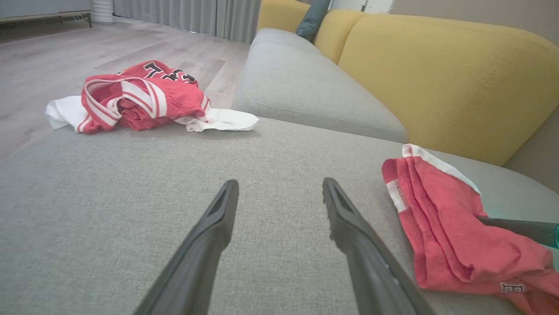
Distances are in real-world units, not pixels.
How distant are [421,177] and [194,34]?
3610 mm

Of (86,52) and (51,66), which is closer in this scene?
(51,66)

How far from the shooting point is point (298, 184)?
26.3 centimetres

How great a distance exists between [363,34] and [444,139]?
887 mm

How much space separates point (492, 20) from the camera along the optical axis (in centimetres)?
79.3

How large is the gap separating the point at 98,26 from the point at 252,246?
11.008ft

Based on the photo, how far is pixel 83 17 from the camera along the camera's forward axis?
87.83 inches

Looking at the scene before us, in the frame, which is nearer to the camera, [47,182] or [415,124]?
[47,182]

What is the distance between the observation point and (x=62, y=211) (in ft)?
0.592

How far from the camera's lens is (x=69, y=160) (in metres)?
0.231

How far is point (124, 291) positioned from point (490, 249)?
0.990 ft

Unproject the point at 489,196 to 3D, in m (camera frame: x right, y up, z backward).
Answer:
(0.355, -0.050, -0.345)

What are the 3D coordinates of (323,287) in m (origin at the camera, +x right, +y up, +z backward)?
(0.036, -0.100, -0.175)

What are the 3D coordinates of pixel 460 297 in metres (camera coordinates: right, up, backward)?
(0.170, -0.123, -0.191)

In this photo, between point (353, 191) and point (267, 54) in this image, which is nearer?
point (353, 191)

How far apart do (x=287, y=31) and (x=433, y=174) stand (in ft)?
8.407

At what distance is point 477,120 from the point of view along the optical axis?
0.571 m

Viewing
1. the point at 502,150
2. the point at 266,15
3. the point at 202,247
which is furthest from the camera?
the point at 266,15

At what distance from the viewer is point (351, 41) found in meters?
1.345

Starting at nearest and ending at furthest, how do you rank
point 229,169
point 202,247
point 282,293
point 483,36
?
1. point 202,247
2. point 282,293
3. point 229,169
4. point 483,36

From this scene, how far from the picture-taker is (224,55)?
2372 mm

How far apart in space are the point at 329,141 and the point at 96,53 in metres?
2.086

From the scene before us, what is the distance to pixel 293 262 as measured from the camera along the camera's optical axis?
18.6 centimetres
